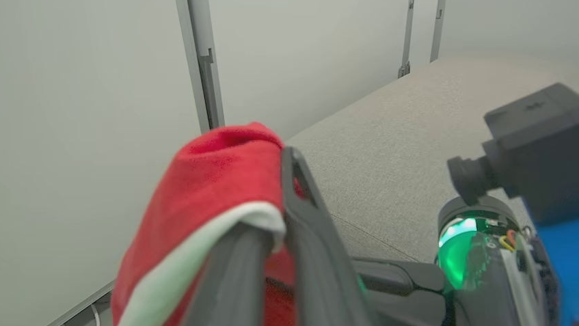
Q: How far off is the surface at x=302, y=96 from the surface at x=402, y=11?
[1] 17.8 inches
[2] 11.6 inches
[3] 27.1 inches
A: [3] 27.1 inches
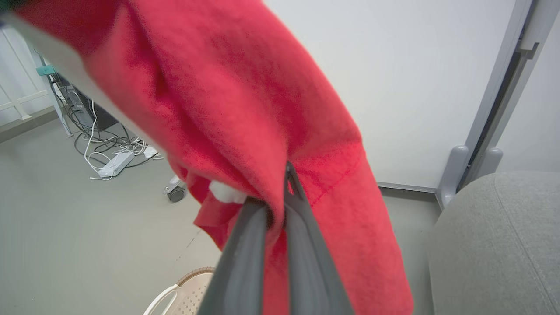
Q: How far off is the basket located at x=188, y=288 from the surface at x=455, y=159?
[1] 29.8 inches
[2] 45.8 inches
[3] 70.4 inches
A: [1] 29.8 inches
